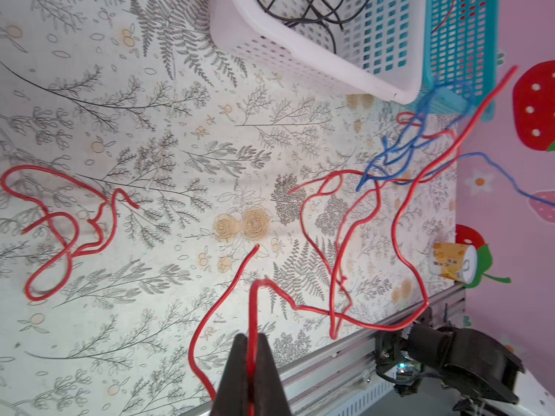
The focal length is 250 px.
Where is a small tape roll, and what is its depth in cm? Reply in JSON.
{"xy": [453, 265], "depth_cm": 50.7}
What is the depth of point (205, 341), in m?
0.271
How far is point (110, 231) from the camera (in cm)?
22.0
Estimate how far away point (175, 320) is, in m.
0.253
